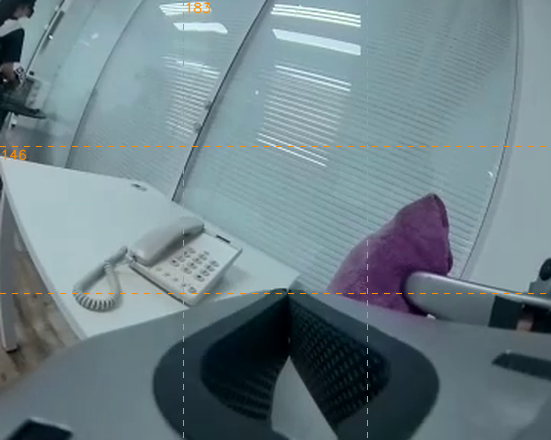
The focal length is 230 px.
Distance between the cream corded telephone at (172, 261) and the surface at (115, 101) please Approx. 124.4 cm
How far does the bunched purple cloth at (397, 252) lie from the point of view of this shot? Approx. 14.7 cm
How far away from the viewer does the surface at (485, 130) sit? Approx. 54.6 cm
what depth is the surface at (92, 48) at Approx. 125.0 cm
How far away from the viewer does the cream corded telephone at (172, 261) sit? Approx. 43.3 cm
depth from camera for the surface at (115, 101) Approx. 109.6 cm
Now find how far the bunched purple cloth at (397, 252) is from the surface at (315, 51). Approx. 87.6 cm
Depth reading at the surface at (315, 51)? Approx. 72.1 cm
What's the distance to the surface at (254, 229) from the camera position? Approx. 84.1 cm
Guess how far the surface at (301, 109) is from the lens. Approx. 75.5 cm
